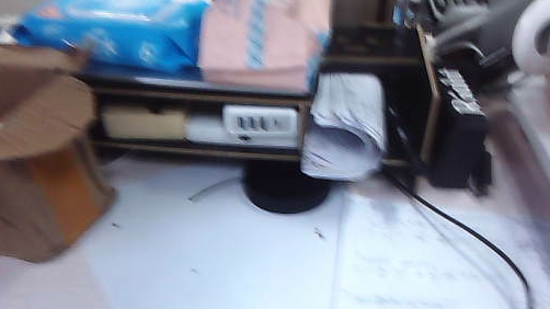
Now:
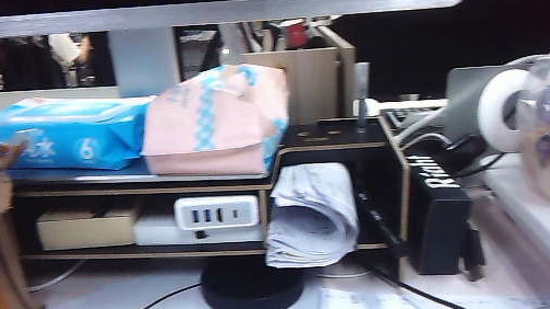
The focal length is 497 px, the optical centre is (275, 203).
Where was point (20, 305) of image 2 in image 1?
[97, 189]
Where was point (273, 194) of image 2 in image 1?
[312, 111]
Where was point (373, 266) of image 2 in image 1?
[392, 176]
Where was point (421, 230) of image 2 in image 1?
[440, 150]
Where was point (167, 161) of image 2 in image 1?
[220, 74]
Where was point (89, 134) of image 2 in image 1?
[147, 37]
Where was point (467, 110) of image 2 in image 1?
[504, 25]
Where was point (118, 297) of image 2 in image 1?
[170, 184]
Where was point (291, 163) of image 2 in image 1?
[329, 70]
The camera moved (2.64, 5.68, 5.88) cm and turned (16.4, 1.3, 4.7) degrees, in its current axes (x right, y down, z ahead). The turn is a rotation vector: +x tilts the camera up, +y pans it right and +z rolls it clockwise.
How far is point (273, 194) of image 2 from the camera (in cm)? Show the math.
In image 1: (312, 111)
Lens distortion: small
Corrected for the turn = (312, 111) rotated by (-16.4, -1.3, -4.7) degrees = (298, 252)
Disparity in y = 252 - 194 = 58 px
Pixels from centre = 252 - 203 = 49 px
Depth = (focal length × move down - pixels from centre × move ahead) / disparity = (497 × 5.68 - 49 × 5.88) / 58 = (2822.96 - 288.12) / 58 = 2534.84 / 58 = 43.7 cm
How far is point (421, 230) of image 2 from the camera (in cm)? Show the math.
In image 1: (440, 150)
Lens distortion: small
Corrected for the turn = (440, 150) rotated by (-16.4, -1.3, -4.7) degrees = (430, 280)
Disparity in y = 280 - 230 = 50 px
Pixels from centre = 280 - 203 = 77 px
Depth = (focal length × move down - pixels from centre × move ahead) / disparity = (497 × 5.68 - 77 × 5.88) / 50 = (2822.96 - 452.76) / 50 = 2370.2 / 50 = 47.4 cm
